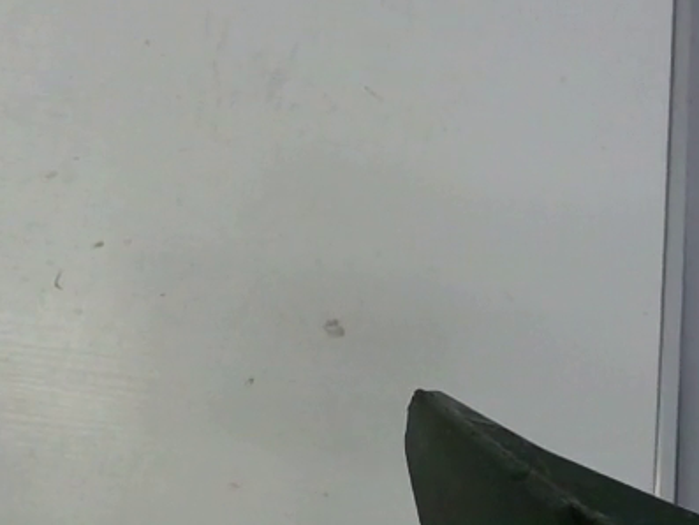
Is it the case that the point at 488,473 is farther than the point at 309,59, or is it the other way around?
the point at 309,59

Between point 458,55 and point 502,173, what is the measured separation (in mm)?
76

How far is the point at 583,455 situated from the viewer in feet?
1.396

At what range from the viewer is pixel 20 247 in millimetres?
377

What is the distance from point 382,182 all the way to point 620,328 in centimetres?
15.4

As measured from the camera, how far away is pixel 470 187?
0.452 meters

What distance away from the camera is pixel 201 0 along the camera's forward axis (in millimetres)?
442

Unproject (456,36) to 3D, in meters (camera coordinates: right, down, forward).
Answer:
(0.060, -0.133, 0.478)

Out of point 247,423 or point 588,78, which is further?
point 588,78

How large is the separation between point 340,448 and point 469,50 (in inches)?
9.69

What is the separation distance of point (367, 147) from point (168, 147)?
0.366ft

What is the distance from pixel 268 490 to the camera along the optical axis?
0.377 meters

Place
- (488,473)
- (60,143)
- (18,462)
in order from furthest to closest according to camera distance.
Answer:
(60,143), (18,462), (488,473)

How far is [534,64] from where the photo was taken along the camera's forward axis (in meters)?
0.485

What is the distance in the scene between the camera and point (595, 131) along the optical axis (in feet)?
1.583

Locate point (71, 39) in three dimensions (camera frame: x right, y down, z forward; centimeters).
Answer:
(-15.6, -12.5, 41.6)

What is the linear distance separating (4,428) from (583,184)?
1.138 ft

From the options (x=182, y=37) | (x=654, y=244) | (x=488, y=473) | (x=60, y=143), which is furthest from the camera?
(x=654, y=244)

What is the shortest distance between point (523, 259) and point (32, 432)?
0.918 feet

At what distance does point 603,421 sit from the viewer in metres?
0.433

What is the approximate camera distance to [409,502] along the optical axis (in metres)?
0.393

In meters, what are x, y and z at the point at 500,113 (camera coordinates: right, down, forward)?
(0.084, -0.085, 0.470)
